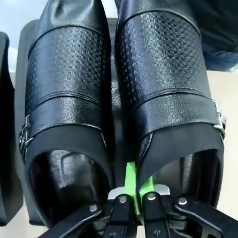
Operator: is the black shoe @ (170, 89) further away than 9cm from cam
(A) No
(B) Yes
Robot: B
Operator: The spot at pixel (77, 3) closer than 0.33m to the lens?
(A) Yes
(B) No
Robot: A
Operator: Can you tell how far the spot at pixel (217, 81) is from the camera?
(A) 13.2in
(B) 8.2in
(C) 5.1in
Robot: A
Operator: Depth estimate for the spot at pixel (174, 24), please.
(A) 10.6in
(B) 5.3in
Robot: B
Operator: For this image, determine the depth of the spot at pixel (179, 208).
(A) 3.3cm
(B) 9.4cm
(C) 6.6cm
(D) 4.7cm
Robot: B
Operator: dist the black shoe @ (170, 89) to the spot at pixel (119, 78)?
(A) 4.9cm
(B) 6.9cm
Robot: A
